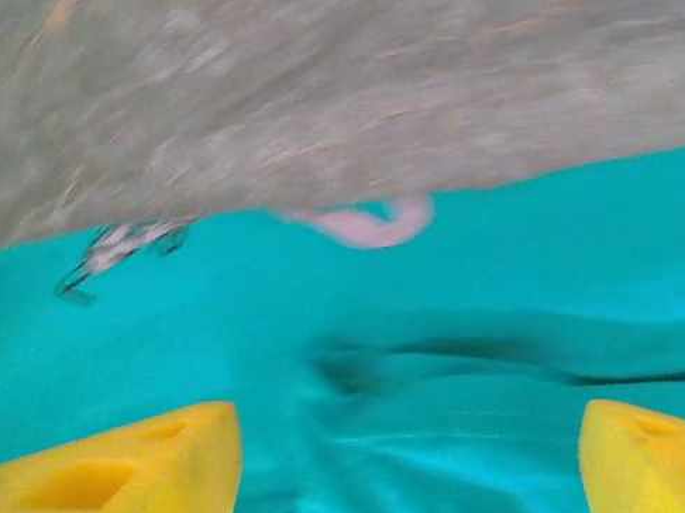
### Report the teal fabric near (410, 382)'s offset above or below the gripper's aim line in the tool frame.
down by 5.1 cm

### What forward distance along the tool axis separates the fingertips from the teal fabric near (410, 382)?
6.6 cm

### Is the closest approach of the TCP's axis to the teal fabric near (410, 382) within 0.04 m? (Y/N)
N

